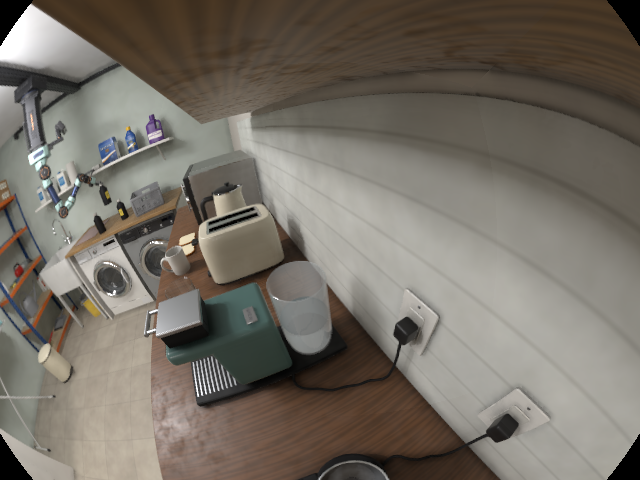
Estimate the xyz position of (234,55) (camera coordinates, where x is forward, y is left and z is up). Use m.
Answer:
(0.090, 0.048, 0.104)

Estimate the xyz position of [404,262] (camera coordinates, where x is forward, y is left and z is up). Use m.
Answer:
(0.309, -0.122, -0.032)

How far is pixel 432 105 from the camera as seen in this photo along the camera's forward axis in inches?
6.91

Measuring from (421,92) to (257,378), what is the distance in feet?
1.80

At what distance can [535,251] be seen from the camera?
5.01 inches

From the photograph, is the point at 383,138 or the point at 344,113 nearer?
the point at 383,138

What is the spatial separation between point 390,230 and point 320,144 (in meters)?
0.23

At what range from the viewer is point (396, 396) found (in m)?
0.37

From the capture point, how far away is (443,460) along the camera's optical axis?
22.4 cm

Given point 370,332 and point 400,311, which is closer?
point 400,311

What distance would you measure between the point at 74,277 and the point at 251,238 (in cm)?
237.0

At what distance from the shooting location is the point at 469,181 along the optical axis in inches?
6.85

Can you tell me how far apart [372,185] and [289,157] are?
36.8 cm

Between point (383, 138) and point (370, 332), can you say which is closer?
point (383, 138)

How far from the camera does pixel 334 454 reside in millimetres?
280

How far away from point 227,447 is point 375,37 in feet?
1.98

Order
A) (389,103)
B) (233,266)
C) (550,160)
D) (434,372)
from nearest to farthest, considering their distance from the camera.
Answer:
(550,160) < (389,103) < (434,372) < (233,266)

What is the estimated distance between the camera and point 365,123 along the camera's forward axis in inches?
10.95

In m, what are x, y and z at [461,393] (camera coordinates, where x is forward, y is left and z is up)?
(0.245, -0.221, -0.240)

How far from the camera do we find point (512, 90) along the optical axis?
10.2 centimetres

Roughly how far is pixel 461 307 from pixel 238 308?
34.9 cm

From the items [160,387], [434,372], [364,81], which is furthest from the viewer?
[160,387]

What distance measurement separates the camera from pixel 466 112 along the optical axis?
14.7 cm
